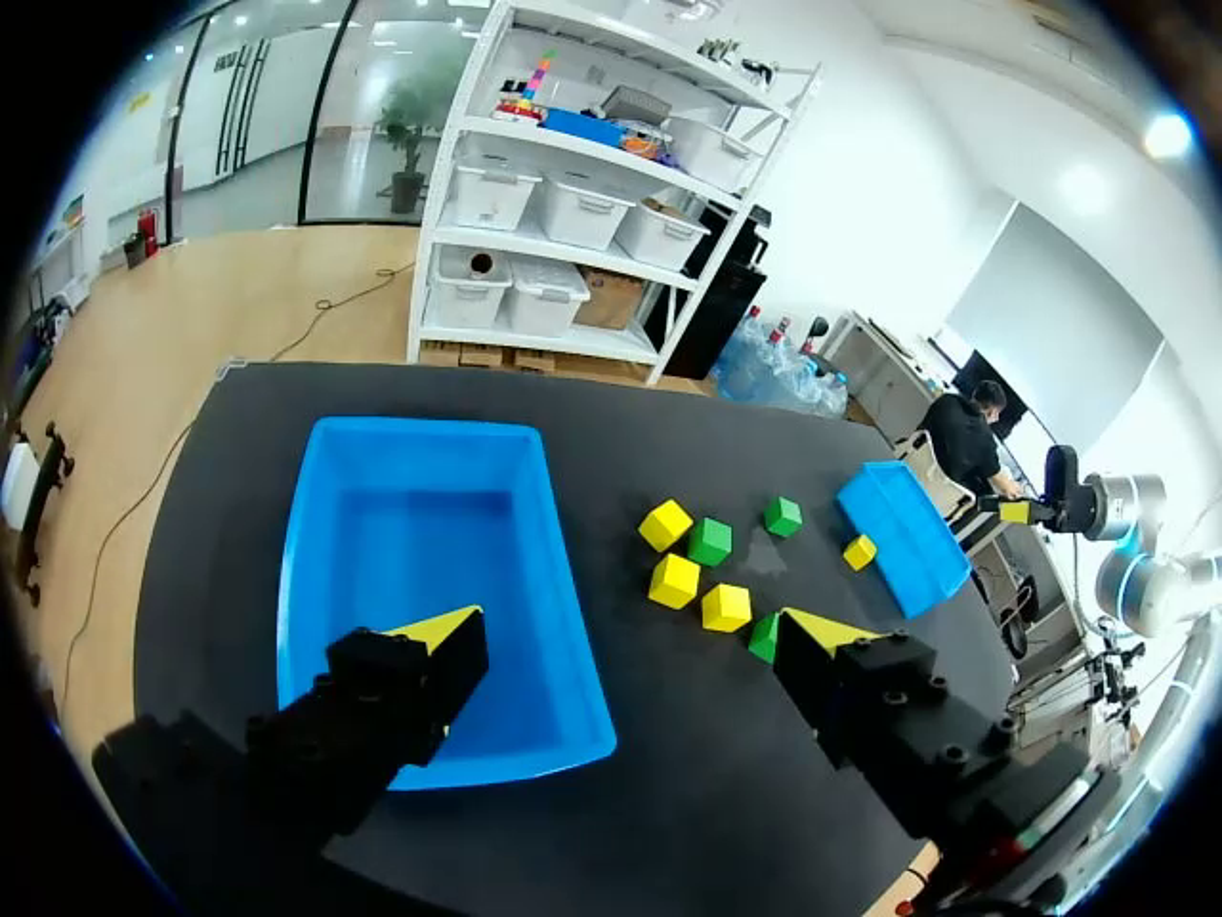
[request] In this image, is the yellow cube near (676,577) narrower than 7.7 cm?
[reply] Yes
